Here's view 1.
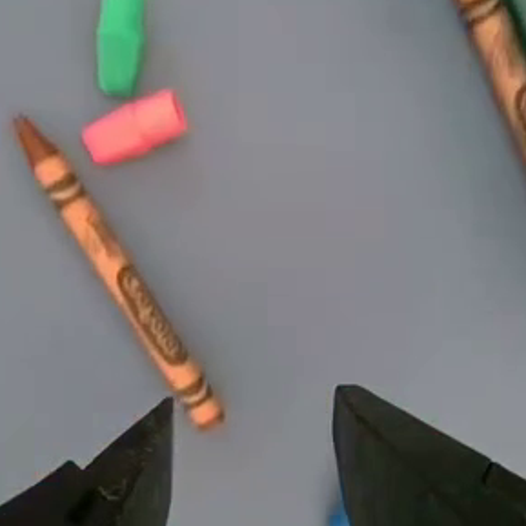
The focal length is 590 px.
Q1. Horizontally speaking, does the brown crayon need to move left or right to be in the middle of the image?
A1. right

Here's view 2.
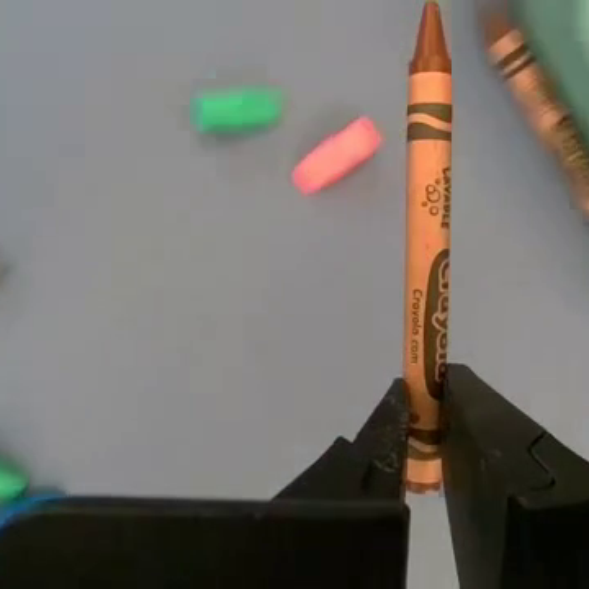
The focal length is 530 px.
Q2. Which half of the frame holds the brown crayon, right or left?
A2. right

